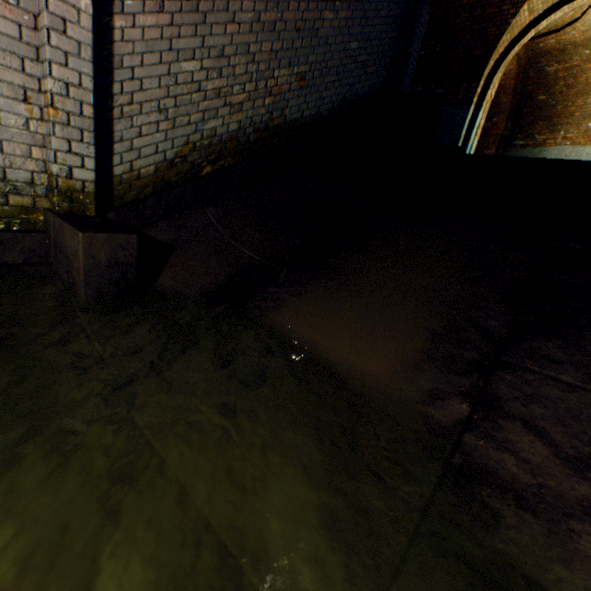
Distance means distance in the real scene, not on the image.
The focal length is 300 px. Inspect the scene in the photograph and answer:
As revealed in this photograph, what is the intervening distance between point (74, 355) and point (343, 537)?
73.1 inches

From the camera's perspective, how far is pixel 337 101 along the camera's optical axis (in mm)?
4461

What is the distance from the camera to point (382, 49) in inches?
190

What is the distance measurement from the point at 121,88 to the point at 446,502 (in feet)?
11.6

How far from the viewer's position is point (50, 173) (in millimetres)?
2277

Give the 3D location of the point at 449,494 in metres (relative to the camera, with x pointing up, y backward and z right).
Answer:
(-0.76, -1.12, 0.58)

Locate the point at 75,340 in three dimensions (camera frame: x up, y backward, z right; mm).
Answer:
(-305, -2010, -1498)

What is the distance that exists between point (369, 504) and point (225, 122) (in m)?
3.62

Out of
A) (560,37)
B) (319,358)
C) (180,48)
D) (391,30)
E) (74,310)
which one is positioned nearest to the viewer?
(319,358)

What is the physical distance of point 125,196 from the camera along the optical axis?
2793mm

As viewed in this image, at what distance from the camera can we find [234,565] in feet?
3.67

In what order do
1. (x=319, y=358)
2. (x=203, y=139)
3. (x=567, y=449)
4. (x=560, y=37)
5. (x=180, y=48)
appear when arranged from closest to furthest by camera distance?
1. (x=567, y=449)
2. (x=319, y=358)
3. (x=180, y=48)
4. (x=203, y=139)
5. (x=560, y=37)

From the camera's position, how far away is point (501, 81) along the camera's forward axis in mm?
10602

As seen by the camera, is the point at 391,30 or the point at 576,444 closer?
the point at 576,444

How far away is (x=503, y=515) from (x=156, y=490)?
1.39 m

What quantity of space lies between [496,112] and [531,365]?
14052mm

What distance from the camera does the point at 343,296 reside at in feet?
7.58

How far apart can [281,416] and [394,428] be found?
58 cm

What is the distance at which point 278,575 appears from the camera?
1.09m

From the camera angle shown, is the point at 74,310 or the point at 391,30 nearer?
the point at 74,310

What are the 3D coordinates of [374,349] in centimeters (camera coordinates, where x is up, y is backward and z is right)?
(-34, -186, 50)

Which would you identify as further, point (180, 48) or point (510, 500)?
point (180, 48)

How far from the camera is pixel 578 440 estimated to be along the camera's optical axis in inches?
47.1
